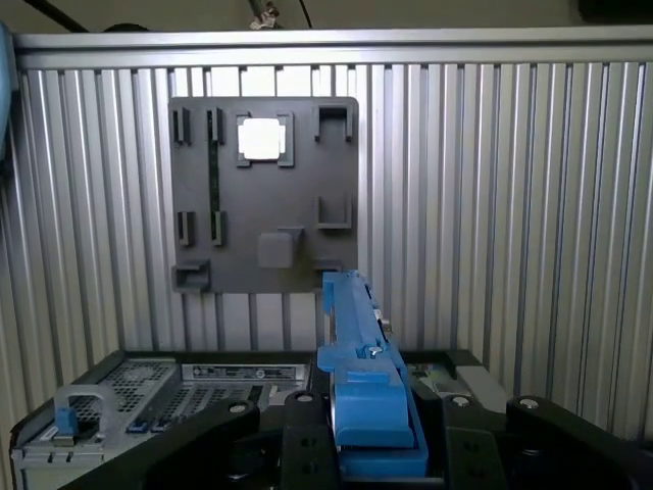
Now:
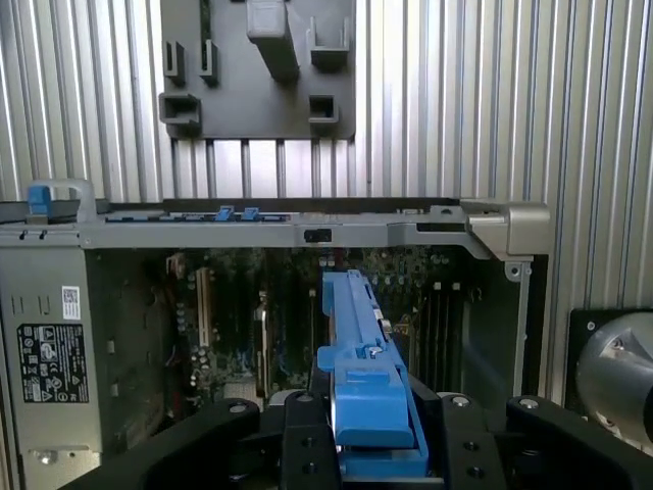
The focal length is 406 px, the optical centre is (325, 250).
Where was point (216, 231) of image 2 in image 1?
hidden
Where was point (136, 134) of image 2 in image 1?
[148, 287]
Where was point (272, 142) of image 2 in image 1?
[278, 294]
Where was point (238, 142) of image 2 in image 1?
[245, 294]
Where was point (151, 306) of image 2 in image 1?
hidden
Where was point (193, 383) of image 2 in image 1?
out of view
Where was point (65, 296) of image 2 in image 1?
out of view
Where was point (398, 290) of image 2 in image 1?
hidden
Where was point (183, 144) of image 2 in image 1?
[193, 296]
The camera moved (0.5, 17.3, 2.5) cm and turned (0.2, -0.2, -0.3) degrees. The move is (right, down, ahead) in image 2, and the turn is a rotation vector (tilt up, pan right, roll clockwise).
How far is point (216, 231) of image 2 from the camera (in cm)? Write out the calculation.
Same point in image 1: hidden, so can't triangulate
Depth ≈ 29.1 cm
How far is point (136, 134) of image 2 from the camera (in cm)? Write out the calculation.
Same point in image 1: (148, 287)
Lens distortion: small
Corrected for the turn = (148, 287) rotated by (-0.2, 0.2, 0.3) degrees = (149, 287)
Shift in y = 287 − 134 = 153 px
Pixels from centre = 287 − 250 = 37 px
Depth = (focal length × move down − pixels from centre × move ahead) ÷ shift = (406 × 17.3 − 37 × 2.5) ÷ 153 = (7023.8 − 92.5) ÷ 153 = 6931.3 ÷ 153 = 45.3 cm
